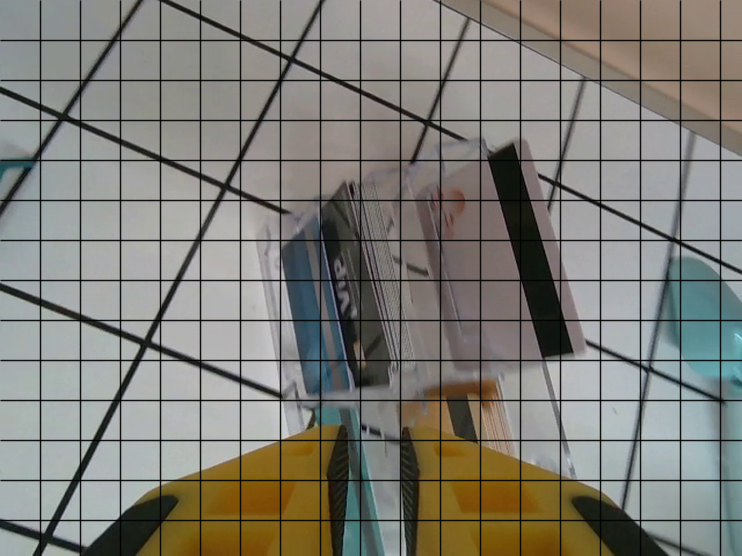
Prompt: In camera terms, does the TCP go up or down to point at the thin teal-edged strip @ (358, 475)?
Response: Down

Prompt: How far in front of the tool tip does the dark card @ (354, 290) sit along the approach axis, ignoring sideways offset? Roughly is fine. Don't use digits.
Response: Eleven centimetres

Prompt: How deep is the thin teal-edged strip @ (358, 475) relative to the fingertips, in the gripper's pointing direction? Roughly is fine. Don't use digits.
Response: Eight centimetres

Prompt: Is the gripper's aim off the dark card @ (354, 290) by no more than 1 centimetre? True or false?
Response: False

